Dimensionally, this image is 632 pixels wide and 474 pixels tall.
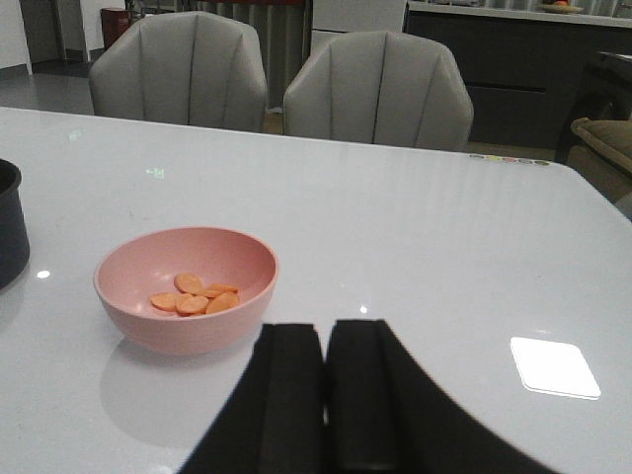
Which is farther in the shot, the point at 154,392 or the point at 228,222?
the point at 228,222

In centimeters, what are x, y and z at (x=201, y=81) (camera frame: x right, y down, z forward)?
(-31.7, -41.1, 139.2)

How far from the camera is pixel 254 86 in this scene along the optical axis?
1282 mm

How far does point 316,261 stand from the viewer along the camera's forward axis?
1.657ft

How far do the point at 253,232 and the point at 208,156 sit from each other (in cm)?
27.5

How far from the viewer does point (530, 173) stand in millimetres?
812

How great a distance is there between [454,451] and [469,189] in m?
0.696

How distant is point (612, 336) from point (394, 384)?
421mm

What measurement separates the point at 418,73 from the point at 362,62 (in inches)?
5.91

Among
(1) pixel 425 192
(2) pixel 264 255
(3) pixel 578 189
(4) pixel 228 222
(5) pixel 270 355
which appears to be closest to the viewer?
(5) pixel 270 355

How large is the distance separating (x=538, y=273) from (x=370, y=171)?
12.74 inches

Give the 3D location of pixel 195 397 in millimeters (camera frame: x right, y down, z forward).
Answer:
(-80, 116, 331)

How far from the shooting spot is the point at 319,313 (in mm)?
423

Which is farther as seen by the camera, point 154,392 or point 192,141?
point 192,141

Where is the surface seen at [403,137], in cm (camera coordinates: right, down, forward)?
(24.2, -23.6, 130.8)

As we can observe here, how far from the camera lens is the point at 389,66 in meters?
1.305

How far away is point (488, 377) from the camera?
369 millimetres

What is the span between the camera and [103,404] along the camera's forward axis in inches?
12.63

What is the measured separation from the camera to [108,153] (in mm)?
759

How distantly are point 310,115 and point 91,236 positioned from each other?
84.2 centimetres

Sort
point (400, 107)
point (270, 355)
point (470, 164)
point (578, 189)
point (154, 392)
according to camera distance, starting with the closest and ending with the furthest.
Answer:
point (270, 355) < point (154, 392) < point (578, 189) < point (470, 164) < point (400, 107)

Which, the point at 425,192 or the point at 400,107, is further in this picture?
the point at 400,107

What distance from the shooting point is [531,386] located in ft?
1.194
